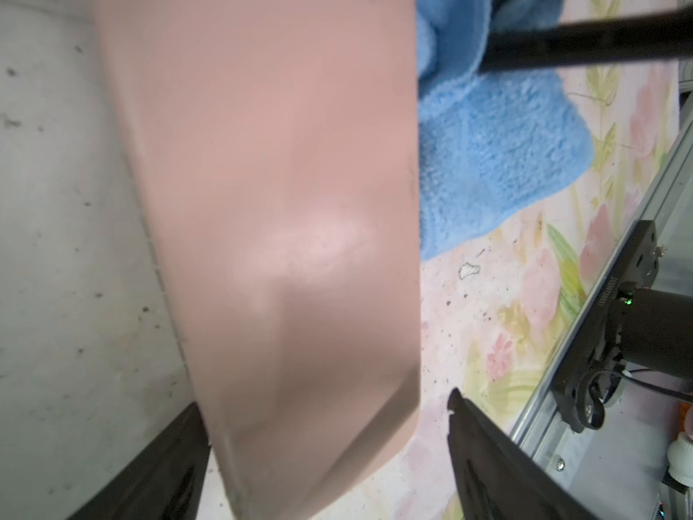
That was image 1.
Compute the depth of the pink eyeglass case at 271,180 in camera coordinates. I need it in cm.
Approx. 6.2 cm.
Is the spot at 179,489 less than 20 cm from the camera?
Yep.
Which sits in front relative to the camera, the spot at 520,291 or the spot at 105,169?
The spot at 105,169.
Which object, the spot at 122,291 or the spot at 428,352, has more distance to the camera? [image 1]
The spot at 428,352.
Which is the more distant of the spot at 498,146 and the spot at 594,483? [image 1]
The spot at 594,483.
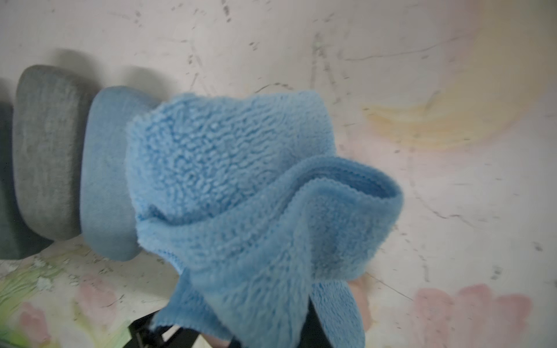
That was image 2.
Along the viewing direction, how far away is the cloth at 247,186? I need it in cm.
Approx. 5.9 cm.
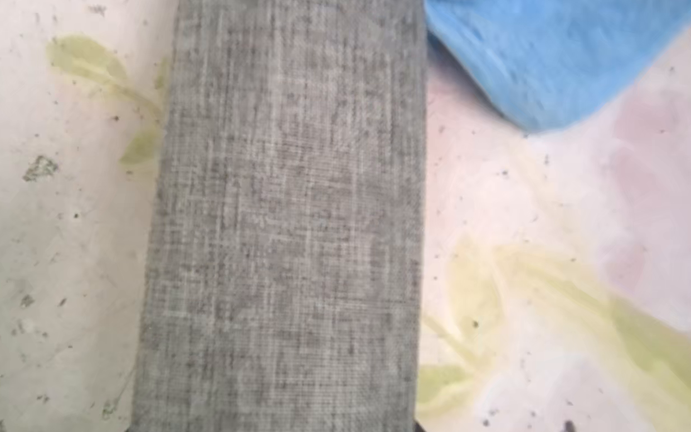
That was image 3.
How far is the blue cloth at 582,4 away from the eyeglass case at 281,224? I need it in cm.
Approx. 11.9 cm.
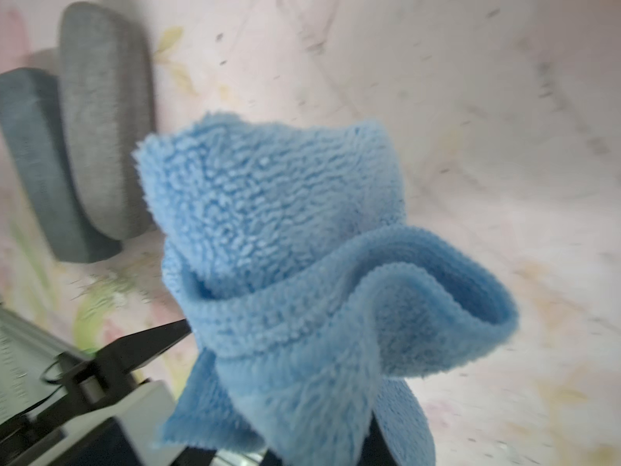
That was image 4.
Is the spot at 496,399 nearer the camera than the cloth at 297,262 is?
Nope.
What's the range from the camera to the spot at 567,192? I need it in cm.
Approx. 12.2 cm.
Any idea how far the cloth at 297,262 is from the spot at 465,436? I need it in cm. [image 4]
Approx. 21.7 cm.
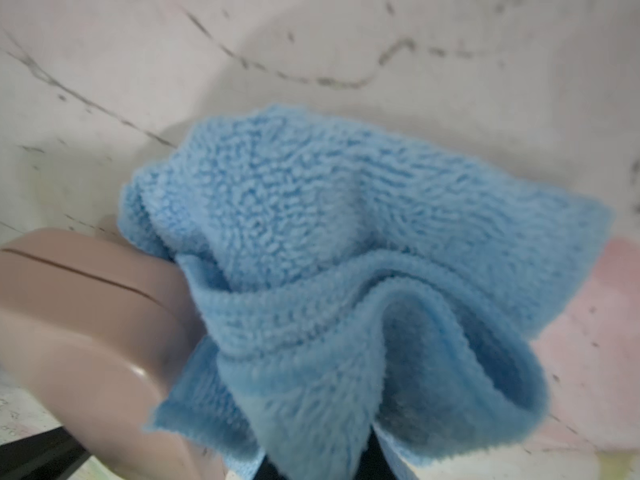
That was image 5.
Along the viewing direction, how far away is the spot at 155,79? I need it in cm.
Approx. 7.4 cm.
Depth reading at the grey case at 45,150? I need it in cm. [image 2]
Approx. 17.3 cm.
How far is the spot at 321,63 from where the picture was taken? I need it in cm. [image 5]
Approx. 6.5 cm.
